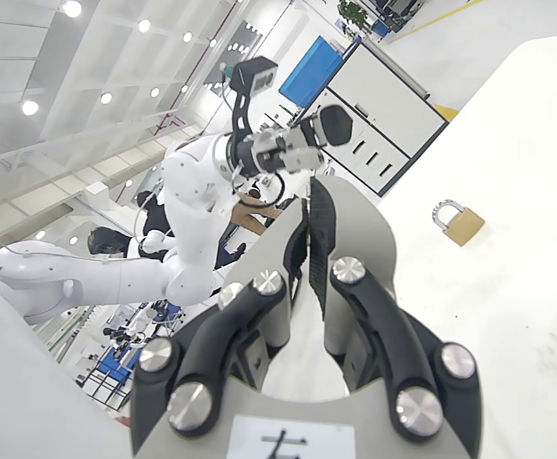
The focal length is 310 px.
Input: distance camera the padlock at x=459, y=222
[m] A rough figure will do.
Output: 0.4 m.
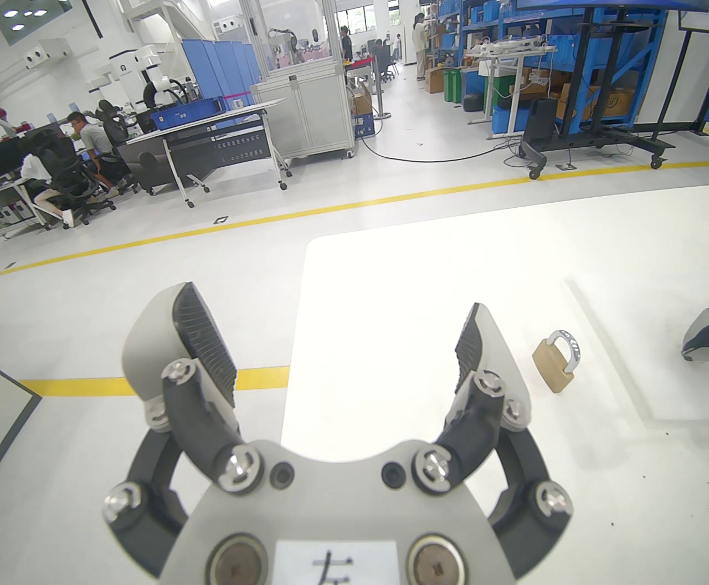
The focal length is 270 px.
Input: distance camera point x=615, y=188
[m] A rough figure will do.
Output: 1.7 m.
